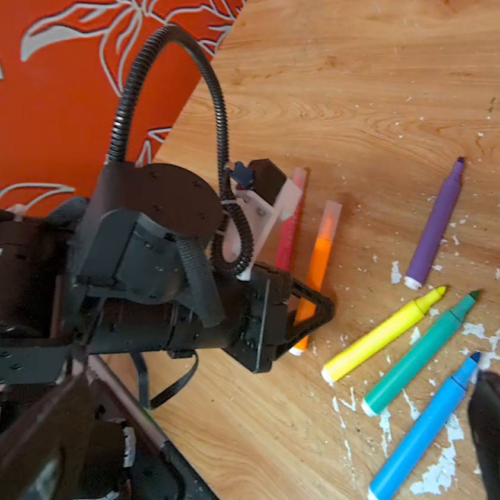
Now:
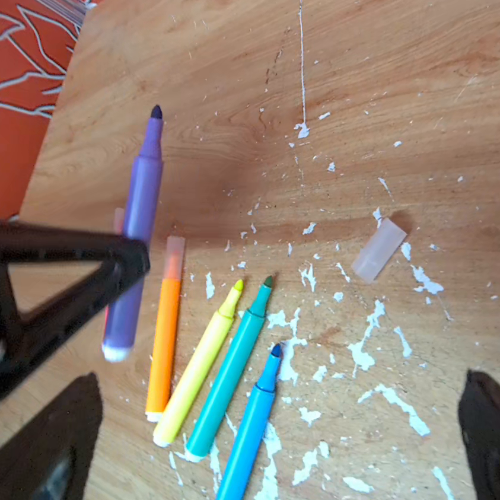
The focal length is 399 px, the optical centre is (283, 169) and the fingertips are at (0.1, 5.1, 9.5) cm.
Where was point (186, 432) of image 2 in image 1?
[354, 388]
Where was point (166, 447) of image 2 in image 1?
[329, 391]
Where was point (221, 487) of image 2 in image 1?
[396, 448]
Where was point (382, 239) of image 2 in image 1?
out of view
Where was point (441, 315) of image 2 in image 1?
out of view
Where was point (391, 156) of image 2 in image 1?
out of view
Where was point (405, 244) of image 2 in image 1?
out of view
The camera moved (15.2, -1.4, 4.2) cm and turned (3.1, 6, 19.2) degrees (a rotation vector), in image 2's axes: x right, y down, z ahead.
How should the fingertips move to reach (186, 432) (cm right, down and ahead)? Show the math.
Match in image 1: (354, 388)
Lens distortion: small
With the camera's turn undone = (354, 388) rotated by (-3.1, -6, -19.2) degrees = (385, 382)
Disparity in x = 385 - 186 = 199 px
Pixels from centre = 385 - 283 = 102 px
Depth = (focal length * move right - pixels from centre * move ahead) / disparity = (399 * 15.2 - 102 * 4.2) / 199 = (6064.8 - 428.4) / 199 = 5636.4 / 199 = 28.3 cm
Right of the camera: about -6.8 cm
Down from the camera: about 17.5 cm
Offset = (right, down, depth) - fingertips = (-6.8, 17.5, 28.3) - (0.1, 5.1, 9.5) = (-6.9, 12.4, 18.8) cm
Between the fingers? no
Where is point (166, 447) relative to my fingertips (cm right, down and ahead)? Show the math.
Match in image 1: (329, 391)
Lens distortion: small
With the camera's turn undone = (329, 391) rotated by (-3.1, -6, -19.2) degrees = (363, 395)
Disparity in x = 363 - 166 = 197 px
Pixels from centre = 363 - 283 = 80 px
Depth = (focal length * move right - pixels from centre * move ahead) / disparity = (399 * 15.2 - 80 * 4.2) / 197 = (6064.8 - 336) / 197 = 5728.8 / 197 = 29.1 cm
Right of the camera: about -8.5 cm
Down from the camera: about 19.0 cm
Offset = (right, down, depth) - fingertips = (-8.5, 19.0, 29.1) - (0.1, 5.1, 9.5) = (-8.6, 13.9, 19.6) cm
Between the fingers? no
